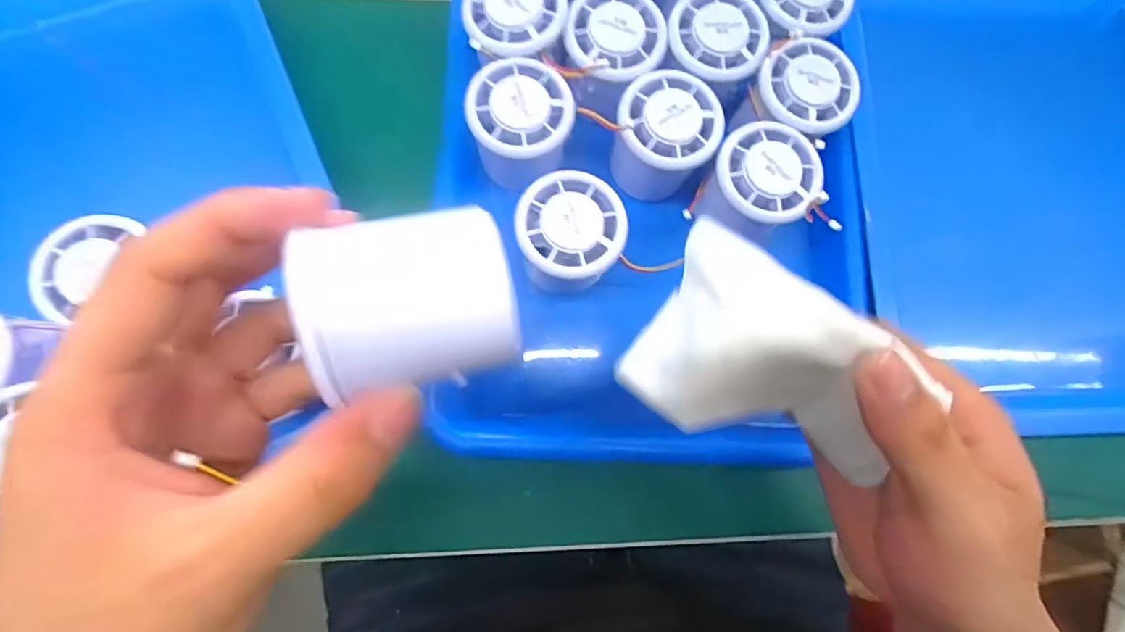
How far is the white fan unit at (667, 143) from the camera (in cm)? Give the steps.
Opposite edges: (665, 69), (665, 199)
Actual span ≈ 7.6 cm
Span in pixels = 199 - 69 = 130 px
Focal length ≈ 520 px
Distance = focal length · actual span / span in pixels = 520 · 7.6 / 130 = 30.4 cm
